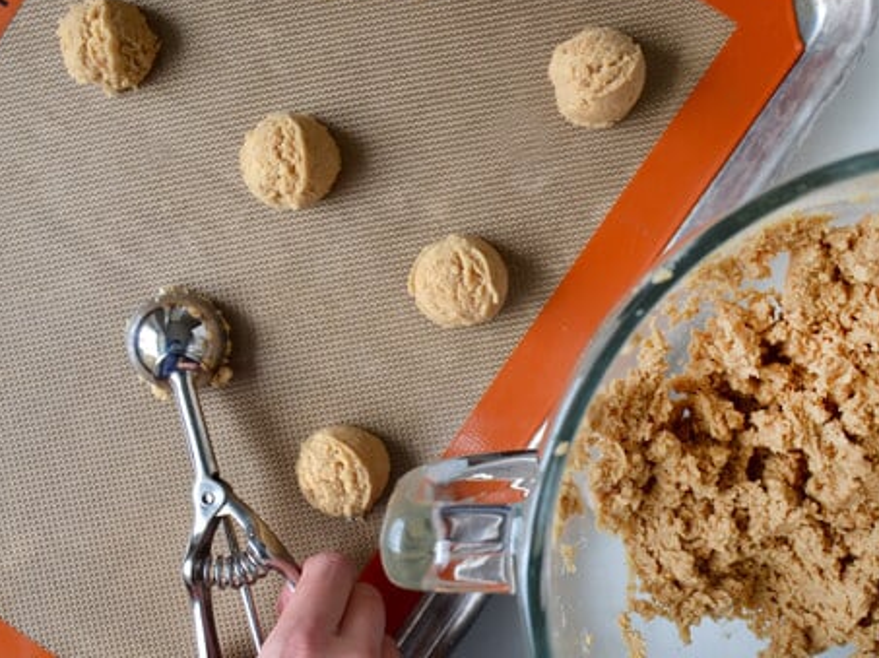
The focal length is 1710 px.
Q1. The cookie dough ball at x=596, y=76 — depth? Give it in cm.
A1. around 70.0 cm

Q2. Give the depth of the raw dough ball at x=107, y=43 relative to the camera. Give it in cm.
A2. around 71.6 cm

Q3. Please tell me the depth of the spot at pixel x=286, y=330 as seen from the camera. Give it in cm.
A3. around 74.5 cm

Q4. Are the camera and the spot at pixel x=662, y=464 separated by more than 78 cm?
A4. no

Q5. I'd like the distance from the camera to the spot at pixel x=350, y=515. Give it in cm.
A5. around 73.7 cm

Q6. distance camera the spot at pixel x=777, y=513
Give it in cm.
A6. around 61.8 cm

